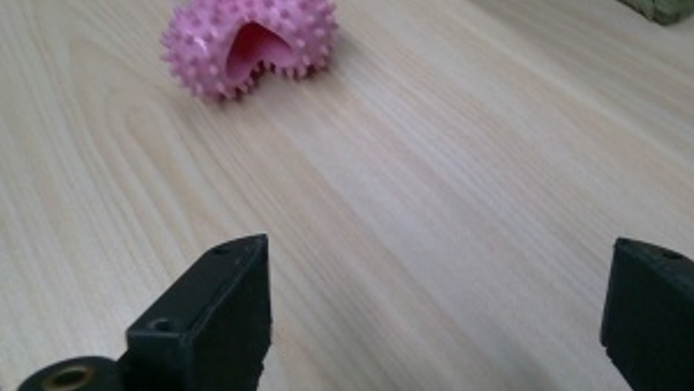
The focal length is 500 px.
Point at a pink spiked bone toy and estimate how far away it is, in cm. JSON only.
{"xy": [253, 24], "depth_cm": 17.0}
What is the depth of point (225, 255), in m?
0.086
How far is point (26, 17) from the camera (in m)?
0.211
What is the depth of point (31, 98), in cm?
18.8
